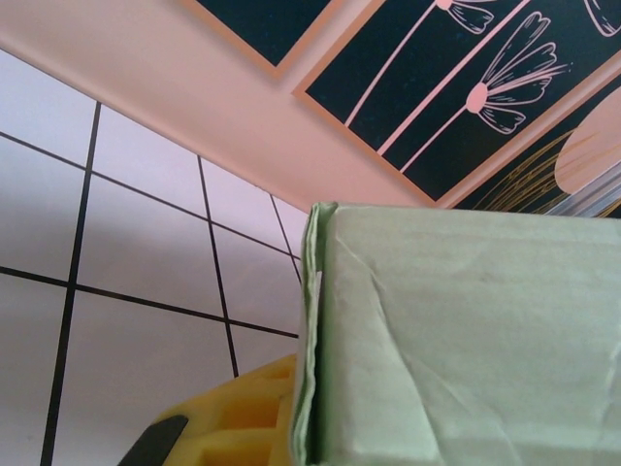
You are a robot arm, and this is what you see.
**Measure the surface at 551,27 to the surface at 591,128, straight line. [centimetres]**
23.3

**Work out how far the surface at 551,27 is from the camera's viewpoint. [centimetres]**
45.3

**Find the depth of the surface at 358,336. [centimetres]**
5.8

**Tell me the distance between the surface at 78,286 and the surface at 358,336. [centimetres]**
19.4

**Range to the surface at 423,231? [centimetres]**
6.3

